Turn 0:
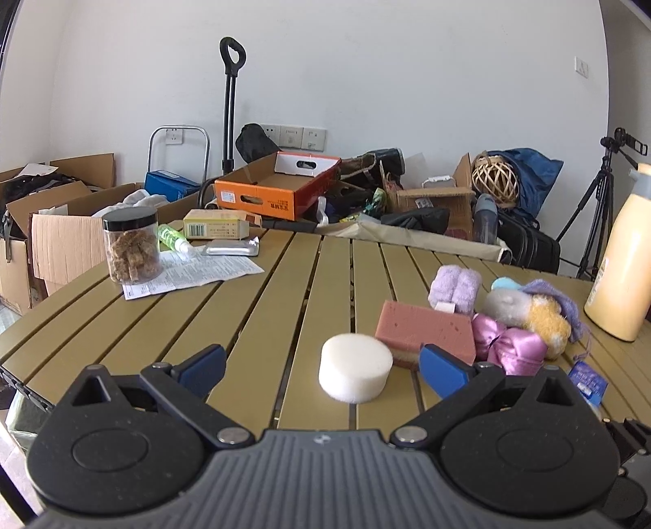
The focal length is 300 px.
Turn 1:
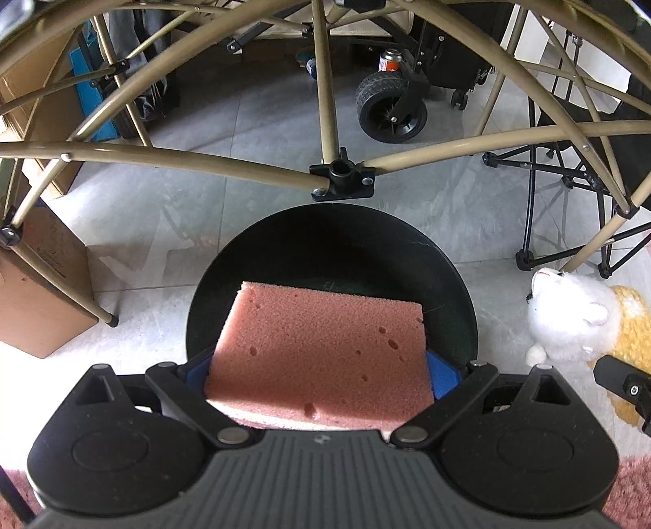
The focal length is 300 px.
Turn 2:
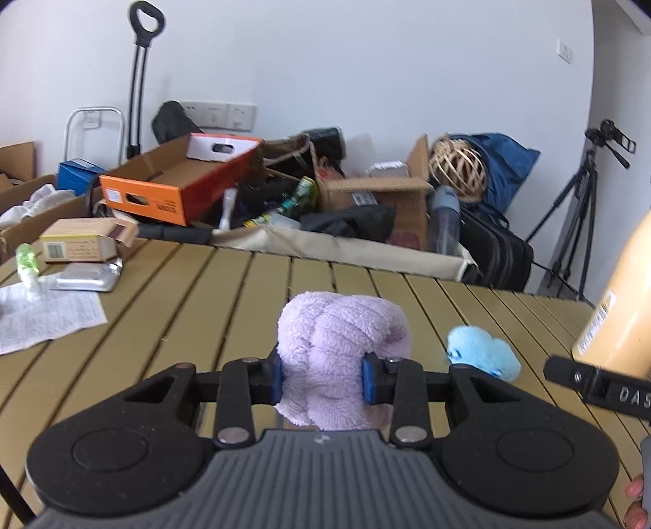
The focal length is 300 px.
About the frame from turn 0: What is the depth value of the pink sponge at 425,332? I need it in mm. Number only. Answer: 279
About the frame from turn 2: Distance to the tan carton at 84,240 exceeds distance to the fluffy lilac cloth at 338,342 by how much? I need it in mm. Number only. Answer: 200
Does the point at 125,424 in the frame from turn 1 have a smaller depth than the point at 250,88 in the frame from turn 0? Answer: Yes.
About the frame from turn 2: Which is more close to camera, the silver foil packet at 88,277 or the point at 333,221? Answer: silver foil packet at 88,277
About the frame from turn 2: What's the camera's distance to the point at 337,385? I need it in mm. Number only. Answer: 113
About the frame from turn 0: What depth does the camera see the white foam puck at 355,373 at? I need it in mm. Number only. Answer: 225
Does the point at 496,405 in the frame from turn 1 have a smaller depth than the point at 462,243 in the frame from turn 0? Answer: Yes.
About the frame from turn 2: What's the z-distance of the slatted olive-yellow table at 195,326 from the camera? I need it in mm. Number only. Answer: 284
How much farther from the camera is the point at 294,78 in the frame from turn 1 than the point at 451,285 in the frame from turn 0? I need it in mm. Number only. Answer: 536
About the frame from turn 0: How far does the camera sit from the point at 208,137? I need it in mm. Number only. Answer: 1048
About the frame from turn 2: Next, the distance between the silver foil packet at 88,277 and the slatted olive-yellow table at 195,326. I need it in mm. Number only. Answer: 170
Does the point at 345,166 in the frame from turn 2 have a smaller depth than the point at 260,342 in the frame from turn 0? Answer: No.
